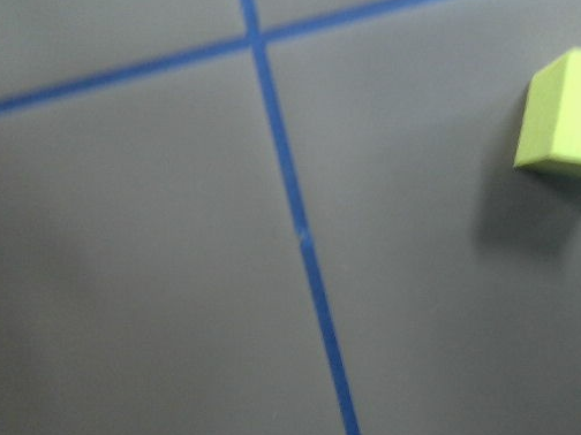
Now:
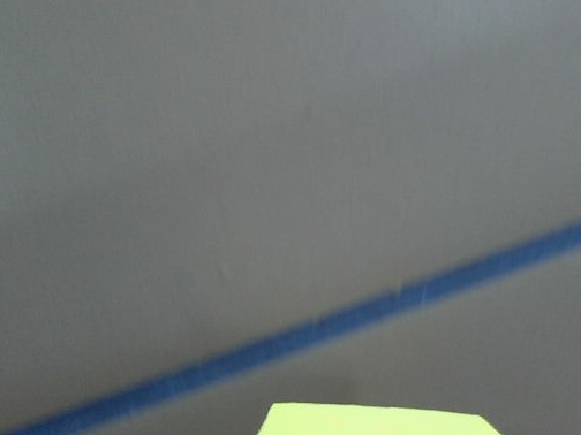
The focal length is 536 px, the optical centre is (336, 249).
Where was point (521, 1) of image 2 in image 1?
out of view
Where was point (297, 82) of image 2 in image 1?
out of view
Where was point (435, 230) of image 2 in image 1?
out of view
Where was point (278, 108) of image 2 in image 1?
out of view
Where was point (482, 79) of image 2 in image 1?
out of view
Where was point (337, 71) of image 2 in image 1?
out of view
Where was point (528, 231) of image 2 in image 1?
out of view
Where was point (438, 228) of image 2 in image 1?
out of view
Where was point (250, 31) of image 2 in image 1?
out of view
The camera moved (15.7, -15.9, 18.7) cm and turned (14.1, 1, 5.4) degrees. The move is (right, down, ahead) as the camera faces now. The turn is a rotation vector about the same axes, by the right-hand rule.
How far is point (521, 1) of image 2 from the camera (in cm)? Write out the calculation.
Same point in image 1: out of view, so can't triangulate
Depth ~ 23.7 cm
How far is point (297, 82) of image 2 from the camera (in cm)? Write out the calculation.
Same point in image 1: out of view, so can't triangulate
Depth ~ 22.9 cm
